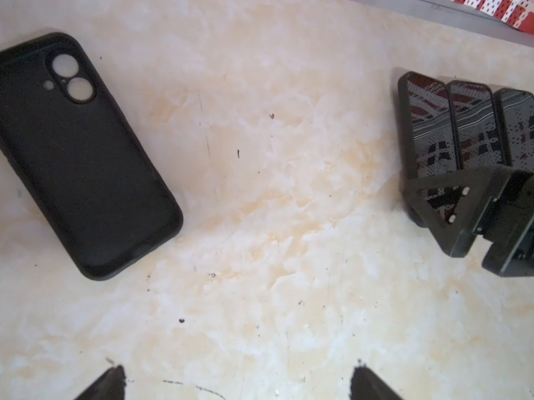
(1) When the gripper slides sideways to push the slim phone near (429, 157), which side of the gripper leads, right or left, from the camera's view?
Solution: Right.
(2) Gripper's leading side when heading for the slim phone, camera view: right or left?
Solution: Right.
